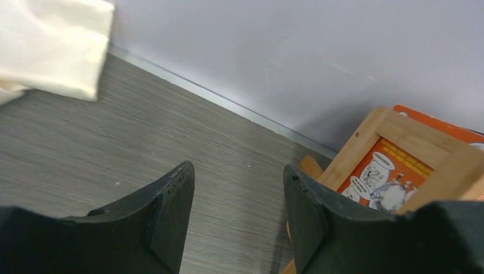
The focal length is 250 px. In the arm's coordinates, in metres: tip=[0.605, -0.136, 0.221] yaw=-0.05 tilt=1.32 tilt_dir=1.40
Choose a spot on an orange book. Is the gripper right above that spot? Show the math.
Orange book: pixel (388, 175)
Spot straight below the gripper: (175, 209)
Error right in the picture: about 0.176 m
Error up in the picture: about 0.022 m
Picture right, in the arm's axes = (cos(yaw), sin(yaw)) = (cos(-0.05), sin(-0.05)) = (0.999, -0.050)
Picture up, in the arm's axes = (-sin(yaw), cos(yaw)) = (0.050, 0.999)
Move = error right * picture right + error up * picture up = 0.176 * (0.999, -0.050) + 0.022 * (0.050, 0.999) = (0.177, 0.013) m
Target = tip + move = (0.605, -0.136) + (0.177, 0.013) = (0.782, -0.123) m
Length of the move = sqrt(0.177^2 + 0.013^2) = 0.177 m
Lined up (within 0.02 m)? 0.177 >= 0.02, so no
